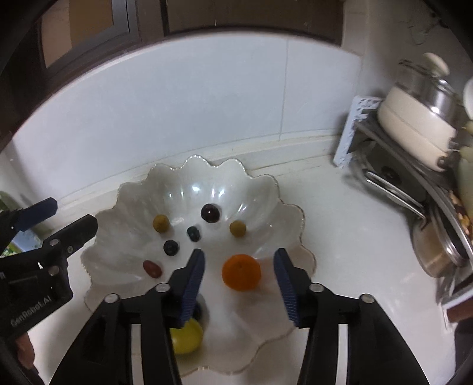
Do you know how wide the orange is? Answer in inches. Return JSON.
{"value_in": 1.8}

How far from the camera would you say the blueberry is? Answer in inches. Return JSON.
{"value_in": 9.9}

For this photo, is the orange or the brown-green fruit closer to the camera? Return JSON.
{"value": "orange"}

